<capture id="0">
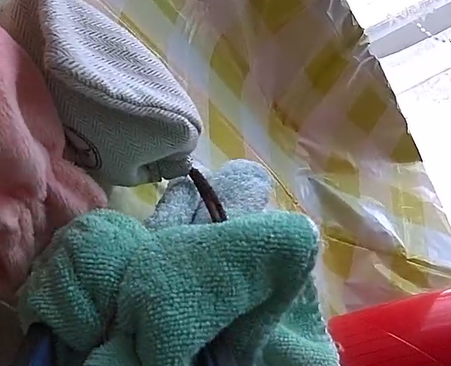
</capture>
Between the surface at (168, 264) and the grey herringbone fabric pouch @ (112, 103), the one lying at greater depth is the grey herringbone fabric pouch @ (112, 103).
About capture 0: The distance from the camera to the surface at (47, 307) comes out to 0.100 m.
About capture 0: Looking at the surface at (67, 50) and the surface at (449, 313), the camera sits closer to the surface at (67, 50).
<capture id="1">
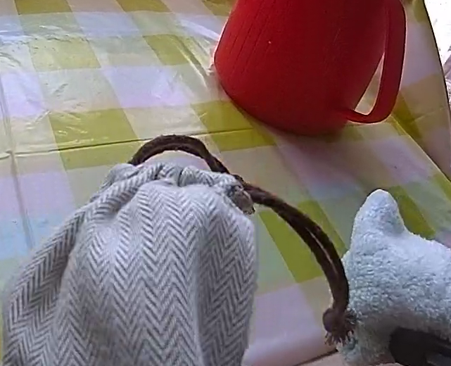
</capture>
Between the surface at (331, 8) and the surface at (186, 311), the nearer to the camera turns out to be the surface at (186, 311).
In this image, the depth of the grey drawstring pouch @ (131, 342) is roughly 0.074 m.
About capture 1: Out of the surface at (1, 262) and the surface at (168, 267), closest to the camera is the surface at (168, 267).
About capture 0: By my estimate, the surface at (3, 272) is 0.119 m from the camera.
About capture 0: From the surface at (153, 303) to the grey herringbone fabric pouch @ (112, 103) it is 0.067 m.
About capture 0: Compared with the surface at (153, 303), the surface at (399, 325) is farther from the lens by 0.233 m.
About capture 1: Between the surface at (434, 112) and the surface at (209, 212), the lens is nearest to the surface at (209, 212).
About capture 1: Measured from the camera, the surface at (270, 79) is 0.333 m away.
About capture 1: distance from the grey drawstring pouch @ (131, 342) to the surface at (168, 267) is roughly 0.017 m
